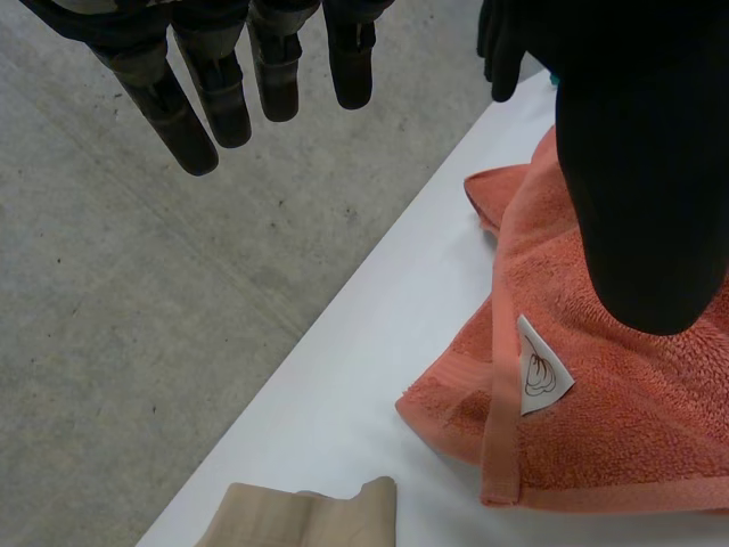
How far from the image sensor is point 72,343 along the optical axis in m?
0.566

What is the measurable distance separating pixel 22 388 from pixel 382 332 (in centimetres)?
44.3

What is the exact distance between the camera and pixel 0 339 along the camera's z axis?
53.2 cm

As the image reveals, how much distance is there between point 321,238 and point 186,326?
0.821ft

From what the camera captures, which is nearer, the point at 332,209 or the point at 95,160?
the point at 95,160

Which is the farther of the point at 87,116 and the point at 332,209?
the point at 332,209

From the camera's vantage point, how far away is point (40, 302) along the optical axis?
0.552 meters

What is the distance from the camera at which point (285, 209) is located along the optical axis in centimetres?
71.4

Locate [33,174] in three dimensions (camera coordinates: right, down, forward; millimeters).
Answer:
(-416, -128, 555)

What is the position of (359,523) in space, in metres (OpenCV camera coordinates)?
(-0.004, 0.159, 0.286)

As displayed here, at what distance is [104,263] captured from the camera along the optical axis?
0.588 metres

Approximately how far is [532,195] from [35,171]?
0.588 metres

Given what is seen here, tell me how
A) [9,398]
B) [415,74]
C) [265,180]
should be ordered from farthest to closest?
[415,74], [265,180], [9,398]

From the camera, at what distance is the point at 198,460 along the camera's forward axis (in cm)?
62.6

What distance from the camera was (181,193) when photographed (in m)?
0.638

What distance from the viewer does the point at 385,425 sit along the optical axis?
0.374 m

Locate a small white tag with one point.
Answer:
(543, 370)

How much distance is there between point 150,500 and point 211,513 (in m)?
0.162
